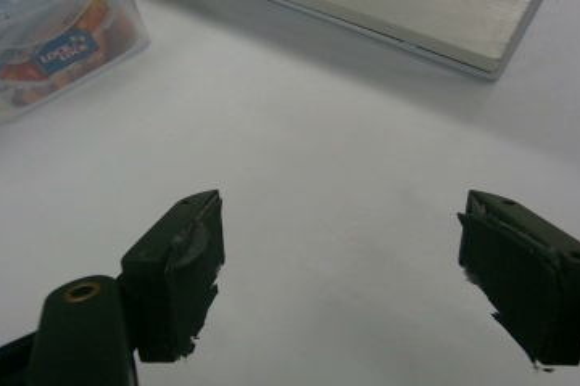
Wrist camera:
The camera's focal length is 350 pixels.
From where the picture was taken, the container label is about 0.214 metres away.
The overall length of the container label works out to 0.034 metres.
